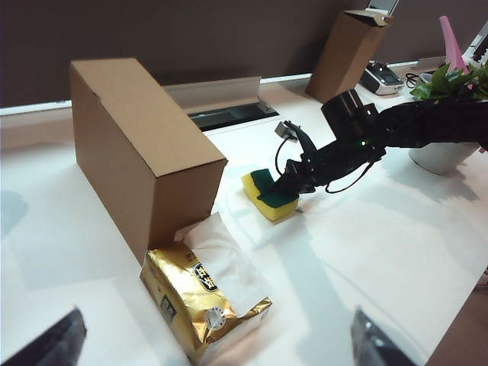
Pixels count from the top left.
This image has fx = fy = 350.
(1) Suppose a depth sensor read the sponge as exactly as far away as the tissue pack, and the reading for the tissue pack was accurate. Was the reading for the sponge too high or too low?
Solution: Too low
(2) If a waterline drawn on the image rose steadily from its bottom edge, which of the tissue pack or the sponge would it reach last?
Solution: The sponge
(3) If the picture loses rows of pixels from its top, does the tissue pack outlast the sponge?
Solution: Yes
